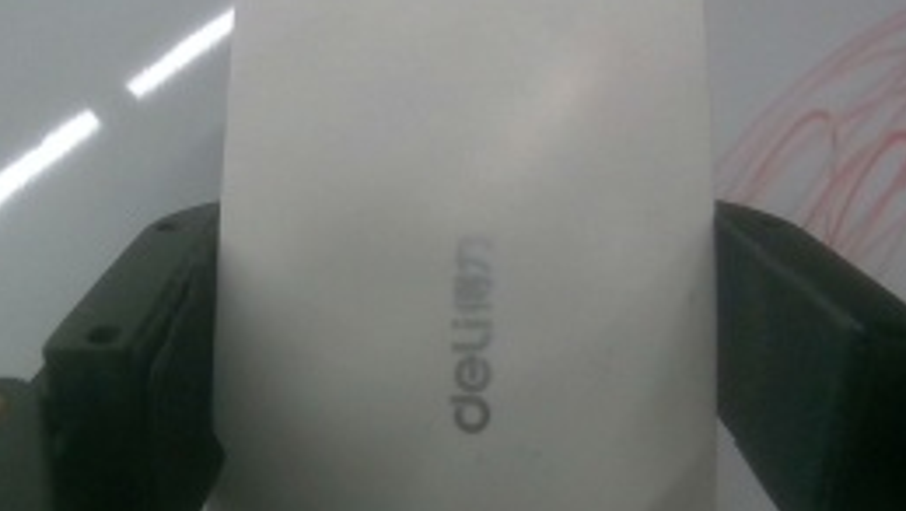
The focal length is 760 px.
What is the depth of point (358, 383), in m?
0.09
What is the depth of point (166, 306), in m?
0.08
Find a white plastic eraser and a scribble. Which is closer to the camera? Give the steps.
White plastic eraser: pixel (463, 390), depth ≈ 8.8 cm
Scribble: pixel (869, 138), depth ≈ 21.2 cm
Compare the depths: 8.8 < 21.2
Closer to the camera: white plastic eraser
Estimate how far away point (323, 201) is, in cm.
9.0
